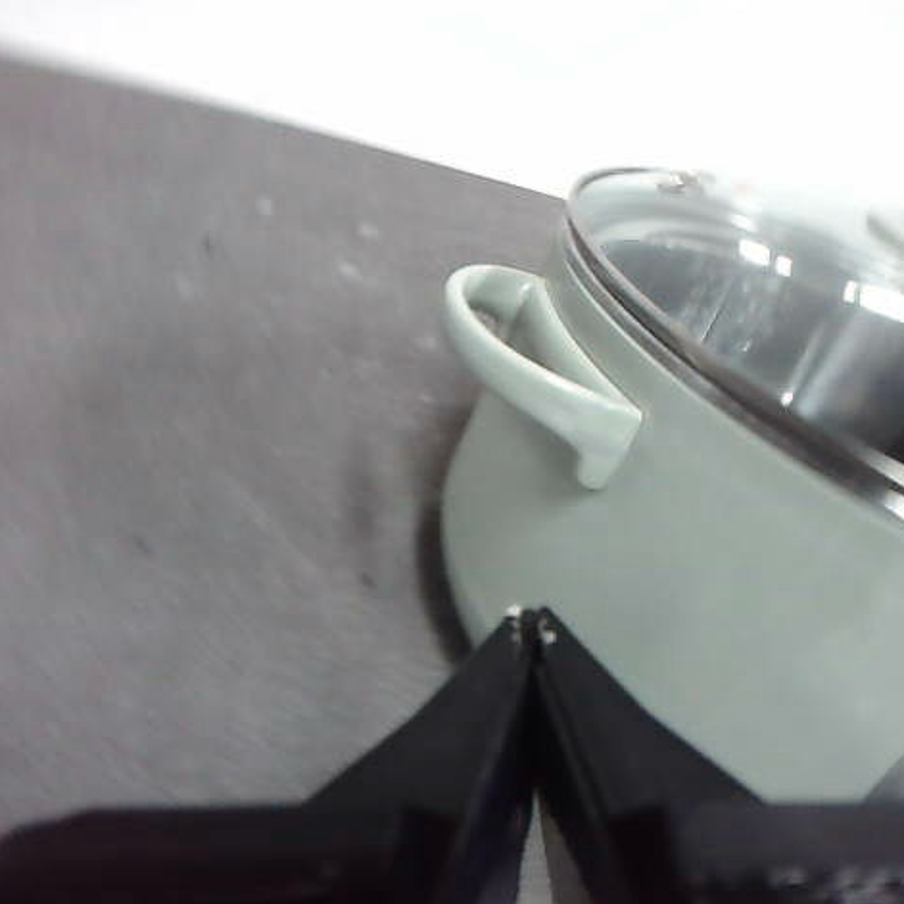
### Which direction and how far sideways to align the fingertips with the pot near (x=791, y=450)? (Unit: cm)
right 5.6 cm

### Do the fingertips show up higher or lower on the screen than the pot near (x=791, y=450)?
lower

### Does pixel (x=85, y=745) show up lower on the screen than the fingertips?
yes

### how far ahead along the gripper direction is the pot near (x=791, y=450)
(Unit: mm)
roughly 62 mm

